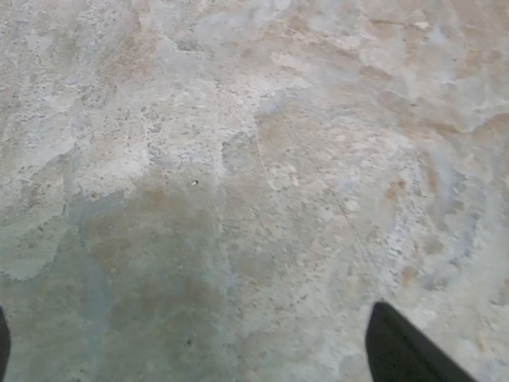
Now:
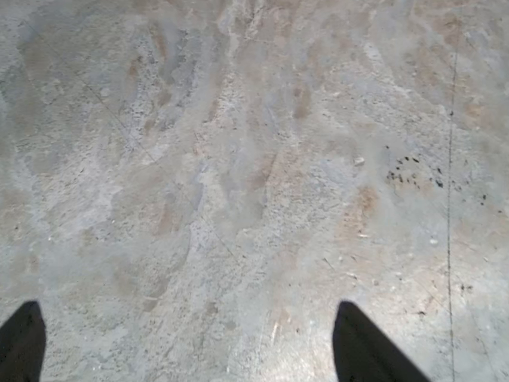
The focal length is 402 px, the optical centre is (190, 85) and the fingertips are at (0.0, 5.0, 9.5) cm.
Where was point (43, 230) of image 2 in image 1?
[227, 365]
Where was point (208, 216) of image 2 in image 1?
out of view
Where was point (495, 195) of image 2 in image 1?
out of view
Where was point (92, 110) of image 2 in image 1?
[331, 221]
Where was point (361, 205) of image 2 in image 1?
out of view
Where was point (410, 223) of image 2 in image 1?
out of view
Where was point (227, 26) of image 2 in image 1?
out of view
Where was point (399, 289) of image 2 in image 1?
out of view
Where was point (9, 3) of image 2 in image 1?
[256, 73]
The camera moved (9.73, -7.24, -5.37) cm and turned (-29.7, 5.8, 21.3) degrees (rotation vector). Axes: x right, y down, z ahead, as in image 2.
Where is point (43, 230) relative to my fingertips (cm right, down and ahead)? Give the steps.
Match in image 1: (227, 365)
Lens distortion: small
With the camera's turn undone = (227, 365) rotated by (29.7, -5.8, -21.3) degrees = (230, 105)
Disparity in x = 230 - 43 = 187 px
Pixels from centre = 230 - 190 = 40 px
Depth = (focal length · move right - pixels from centre · move ahead) / disparity = (402 · 9.73 - 40 · (-5.37)) / 187 = (3911.46 - (-214.8)) / 187 = 4126.26 / 187 = 22.1 cm
Right of the camera ≈ -8.0 cm
Down from the camera ≈ 7.4 cm
From the fingertips = (right, down, depth) - fingertips = (-8.0, 7.4, 22.1) - (0.0, 5.0, 9.5) = (-8.0, 2.4, 12.6) cm
Between the fingers? no
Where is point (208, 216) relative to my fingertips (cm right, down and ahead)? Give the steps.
Match in image 1: out of view, so can't triangulate
Depth by eye ≈ 22.5 cm
Right of the camera ≈ 1.0 cm
Down from the camera ≈ 6.9 cm
From the fingertips = (right, down, depth) - fingertips = (1.0, 6.9, 22.5) - (0.0, 5.0, 9.5) = (1.0, 1.9, 13.0) cm
Between the fingers? no
